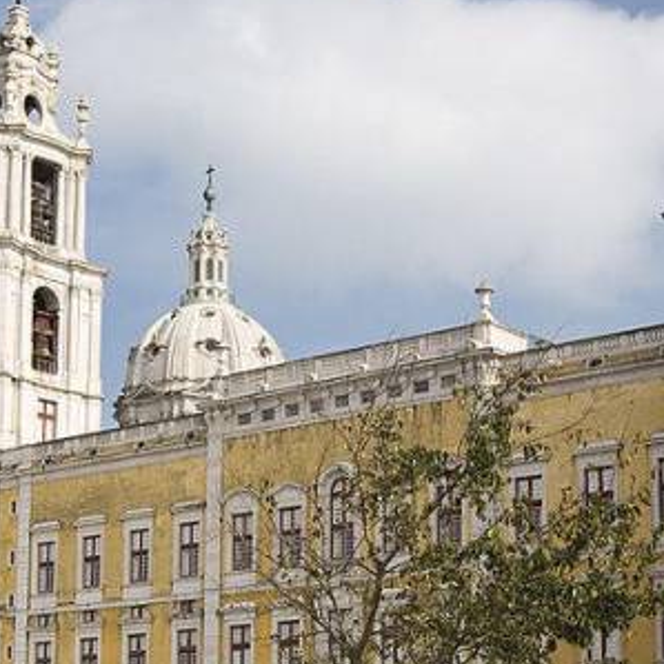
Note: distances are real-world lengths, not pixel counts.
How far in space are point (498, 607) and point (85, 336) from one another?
5283 centimetres

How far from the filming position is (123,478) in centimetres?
6055

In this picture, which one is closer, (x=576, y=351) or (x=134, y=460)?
(x=576, y=351)

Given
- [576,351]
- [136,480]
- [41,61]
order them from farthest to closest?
[41,61] > [136,480] > [576,351]

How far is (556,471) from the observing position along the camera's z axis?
49.8m

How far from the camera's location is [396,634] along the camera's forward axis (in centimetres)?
1795

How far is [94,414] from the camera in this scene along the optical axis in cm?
6848

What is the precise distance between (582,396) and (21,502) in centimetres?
2162

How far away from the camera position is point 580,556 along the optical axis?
18.0 meters

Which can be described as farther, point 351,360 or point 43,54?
point 43,54

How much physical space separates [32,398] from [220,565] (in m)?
12.4

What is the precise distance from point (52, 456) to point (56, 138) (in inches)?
501

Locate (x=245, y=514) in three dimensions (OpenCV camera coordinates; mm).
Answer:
(-2420, 5090, 56492)

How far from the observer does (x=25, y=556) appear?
206 ft

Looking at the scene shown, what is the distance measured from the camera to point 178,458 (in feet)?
194

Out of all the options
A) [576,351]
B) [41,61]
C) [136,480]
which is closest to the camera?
[576,351]

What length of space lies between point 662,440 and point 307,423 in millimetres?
11447

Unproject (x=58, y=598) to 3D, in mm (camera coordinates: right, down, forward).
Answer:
(-8343, 8140, 61510)

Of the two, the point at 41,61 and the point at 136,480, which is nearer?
the point at 136,480

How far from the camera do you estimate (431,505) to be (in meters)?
18.0

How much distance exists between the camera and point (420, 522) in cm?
1784

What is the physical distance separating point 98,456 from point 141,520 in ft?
8.82

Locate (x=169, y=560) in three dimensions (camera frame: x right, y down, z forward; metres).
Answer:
(-4.70, 6.64, 58.57)
